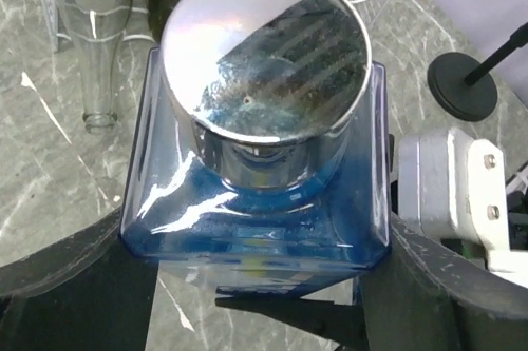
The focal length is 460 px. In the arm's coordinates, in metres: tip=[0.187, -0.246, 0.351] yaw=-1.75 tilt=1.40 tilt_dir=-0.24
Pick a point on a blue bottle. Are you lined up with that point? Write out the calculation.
Blue bottle: at (256, 203)
Going straight down, the gripper lands at: (156, 324)
Error right in the image ≈ -0.016 m (as if seen from straight overhead; perspective puts the point's pixel right of the landing spot)
Error up in the image ≈ -0.020 m (as if seen from straight overhead; perspective puts the point's pixel above the landing spot)
Image right, in the arm's axes = (cos(yaw), sin(yaw)) = (cos(-1.75), sin(-1.75)) = (-0.178, -0.984)
Image up, in the arm's axes = (-sin(yaw), cos(yaw)) = (0.984, -0.178)
Move = error right × image right + error up × image up = -0.016 × (-0.178, -0.984) + (-0.020) × (0.984, -0.178) = (-0.017, 0.019) m
Target = tip + move = (0.187, -0.246) + (-0.017, 0.019) = (0.170, -0.227) m
Distance to move = √((-0.017)² + 0.019²) = 0.025 m
Lined up (within 0.02 m)? 0.025 ≥ 0.02, so no
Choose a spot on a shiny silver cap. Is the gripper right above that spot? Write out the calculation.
Shiny silver cap: at (264, 43)
Going straight down, the gripper lands at: (156, 324)
Error right in the image ≈ -0.025 m (as if seen from straight overhead; perspective puts the point's pixel right of the landing spot)
Error up in the image ≈ -0.004 m
Image right, in the arm's axes = (cos(yaw), sin(yaw)) = (cos(-1.75), sin(-1.75)) = (-0.178, -0.984)
Image up, in the arm's axes = (-sin(yaw), cos(yaw)) = (0.984, -0.178)
Move = error right × image right + error up × image up = -0.025 × (-0.178, -0.984) + (-0.004) × (0.984, -0.178) = (0.001, 0.025) m
Target = tip + move = (0.187, -0.246) + (0.001, 0.025) = (0.188, -0.221) m
Distance to move = √(0.001² + 0.025²) = 0.025 m
Lined up (within 0.02 m)? 0.025 ≥ 0.02, so no
